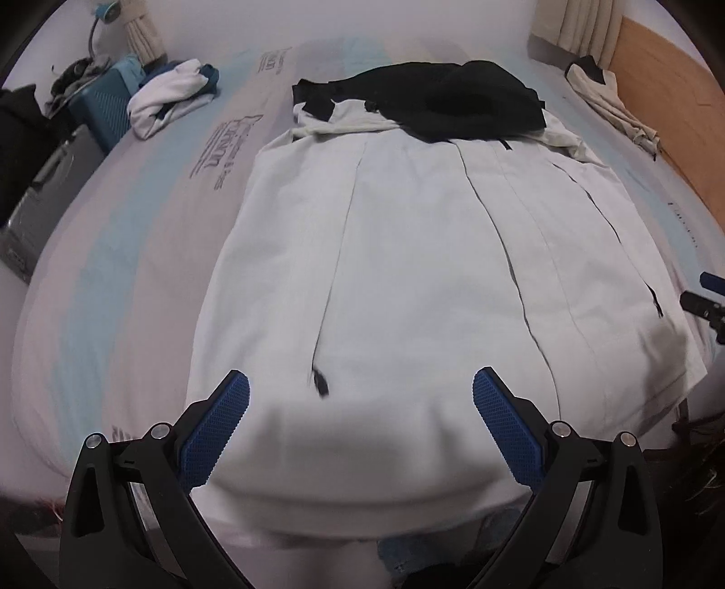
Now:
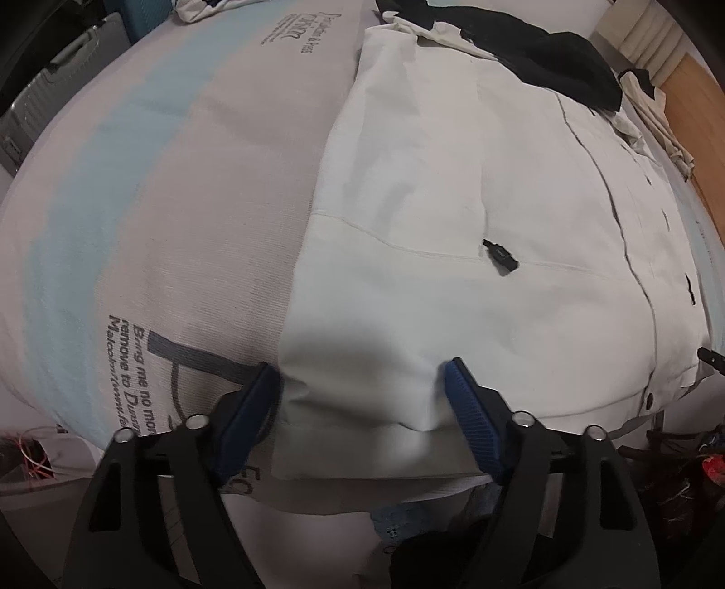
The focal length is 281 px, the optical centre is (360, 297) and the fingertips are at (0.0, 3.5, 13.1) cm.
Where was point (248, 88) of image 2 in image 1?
[173, 243]
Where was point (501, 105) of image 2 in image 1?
[373, 199]
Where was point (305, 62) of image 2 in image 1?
[213, 203]
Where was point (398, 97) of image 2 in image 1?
[259, 243]
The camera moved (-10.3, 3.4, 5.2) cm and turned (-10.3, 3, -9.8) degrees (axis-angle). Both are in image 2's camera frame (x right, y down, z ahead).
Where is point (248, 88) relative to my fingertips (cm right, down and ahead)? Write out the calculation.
Match in image 1: (173, 243)
Lens distortion: too large to triangulate
Depth by eye ≈ 16.7 cm
Right of the camera ≈ -9.1 cm
Down from the camera ≈ -17.1 cm
Offset = (right, down, depth) - fingertips = (-9.1, -17.1, 16.7) - (0.0, 3.5, 13.1) = (-9.1, -20.6, 3.6) cm
If I closed now, would that point be between the fingertips? no
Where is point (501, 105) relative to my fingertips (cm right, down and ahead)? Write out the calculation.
Match in image 1: (373, 199)
Lens distortion: too large to triangulate
Depth by eye ≈ 17.5 cm
Right of the camera ≈ 12.1 cm
Down from the camera ≈ -16.5 cm
Offset = (right, down, depth) - fingertips = (12.1, -16.5, 17.5) - (0.0, 3.5, 13.1) = (12.1, -20.0, 4.4) cm
If I closed now, would that point be between the fingertips? no
